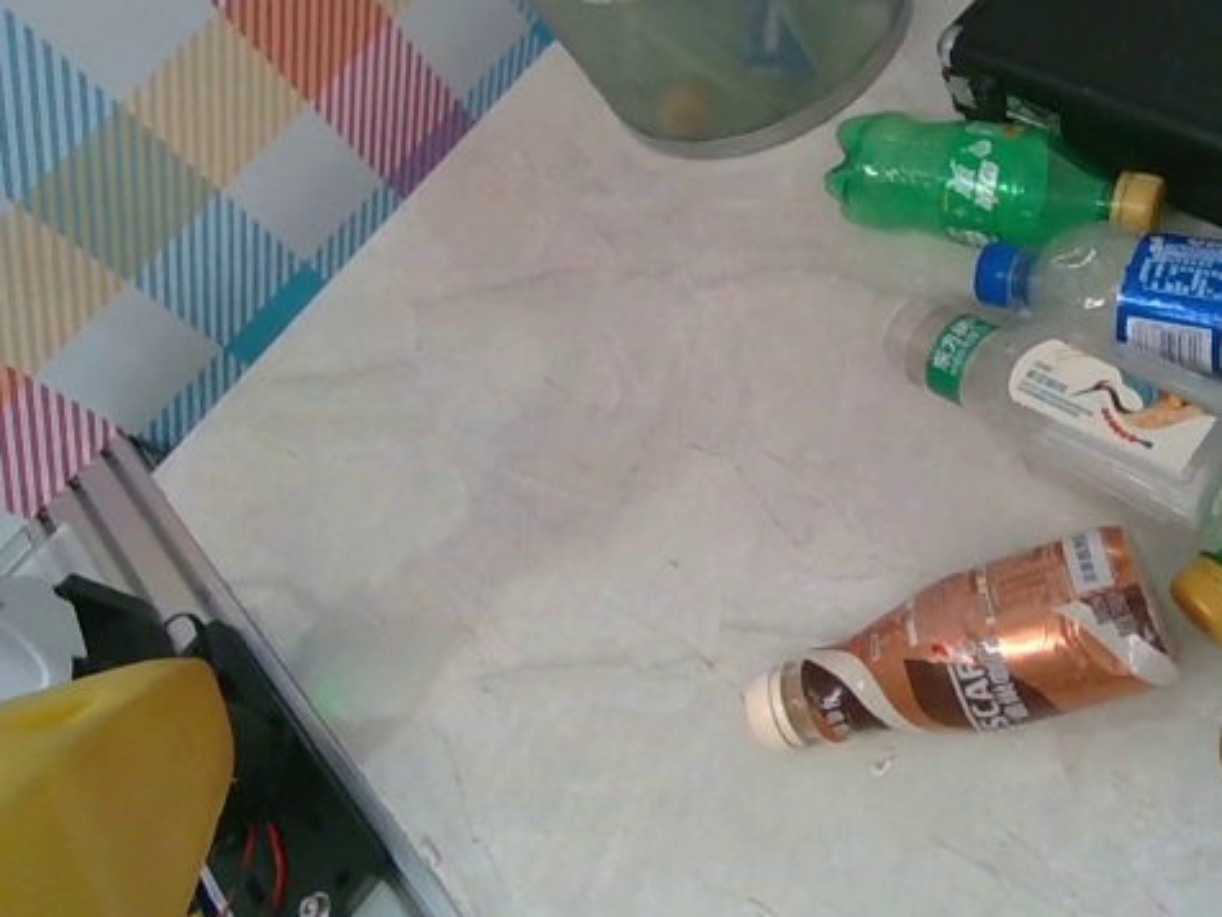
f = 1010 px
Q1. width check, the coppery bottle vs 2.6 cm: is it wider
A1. Yes.

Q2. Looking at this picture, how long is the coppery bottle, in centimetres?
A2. 16.0 cm.

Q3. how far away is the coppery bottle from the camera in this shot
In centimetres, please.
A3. 36.0 cm.

